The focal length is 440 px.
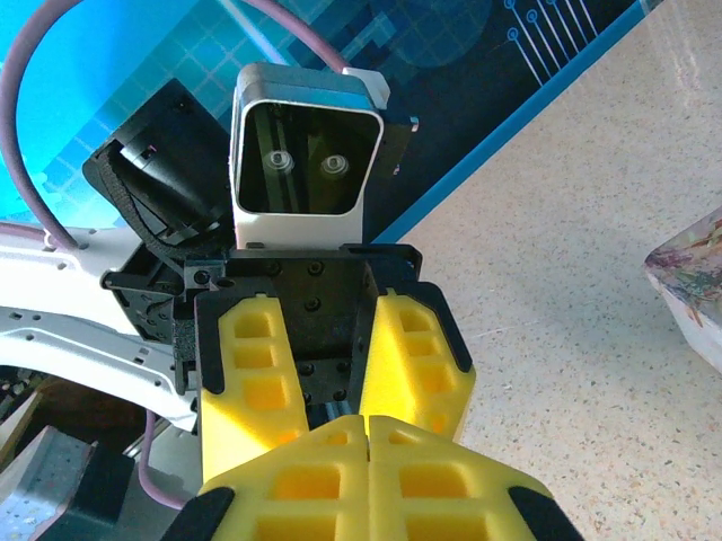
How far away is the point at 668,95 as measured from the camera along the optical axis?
0.486 m

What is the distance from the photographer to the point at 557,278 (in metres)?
0.424

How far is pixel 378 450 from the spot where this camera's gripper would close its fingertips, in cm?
1.9

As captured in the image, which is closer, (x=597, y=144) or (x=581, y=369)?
(x=581, y=369)

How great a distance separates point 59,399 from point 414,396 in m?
2.174

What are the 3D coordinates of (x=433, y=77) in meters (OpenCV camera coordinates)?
(0.108, -0.300, 0.666)

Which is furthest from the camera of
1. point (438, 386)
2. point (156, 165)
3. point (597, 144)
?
point (597, 144)

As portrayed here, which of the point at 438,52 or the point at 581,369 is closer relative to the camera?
the point at 581,369

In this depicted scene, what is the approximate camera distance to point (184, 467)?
0.663 metres

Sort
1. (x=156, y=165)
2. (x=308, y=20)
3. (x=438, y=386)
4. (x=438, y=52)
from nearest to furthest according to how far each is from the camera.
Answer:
1. (x=438, y=386)
2. (x=156, y=165)
3. (x=308, y=20)
4. (x=438, y=52)

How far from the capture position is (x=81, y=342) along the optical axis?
0.365m

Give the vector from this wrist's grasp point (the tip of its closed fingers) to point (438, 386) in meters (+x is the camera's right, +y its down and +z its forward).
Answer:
(0.022, -0.001, 0.043)

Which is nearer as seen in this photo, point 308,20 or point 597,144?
point 597,144

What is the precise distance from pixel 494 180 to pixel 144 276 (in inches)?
18.75

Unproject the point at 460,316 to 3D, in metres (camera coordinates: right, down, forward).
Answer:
(0.106, 0.045, 0.479)

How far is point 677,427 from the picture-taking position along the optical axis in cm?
28.1

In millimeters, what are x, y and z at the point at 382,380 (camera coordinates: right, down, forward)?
(7, 35, 147)

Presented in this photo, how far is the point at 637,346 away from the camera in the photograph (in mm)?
331

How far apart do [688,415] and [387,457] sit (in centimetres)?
30.0

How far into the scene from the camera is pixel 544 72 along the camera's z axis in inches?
27.73

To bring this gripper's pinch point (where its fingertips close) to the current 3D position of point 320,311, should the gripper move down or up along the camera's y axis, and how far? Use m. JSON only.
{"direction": "up", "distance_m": 0.020}

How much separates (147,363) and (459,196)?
45.9 centimetres

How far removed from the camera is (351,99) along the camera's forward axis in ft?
0.439

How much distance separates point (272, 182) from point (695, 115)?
1.592 feet

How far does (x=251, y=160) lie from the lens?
0.464 ft

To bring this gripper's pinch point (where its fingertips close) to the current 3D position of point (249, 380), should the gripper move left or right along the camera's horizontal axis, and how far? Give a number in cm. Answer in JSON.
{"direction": "left", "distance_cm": 3.1}

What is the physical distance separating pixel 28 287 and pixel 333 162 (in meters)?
0.268
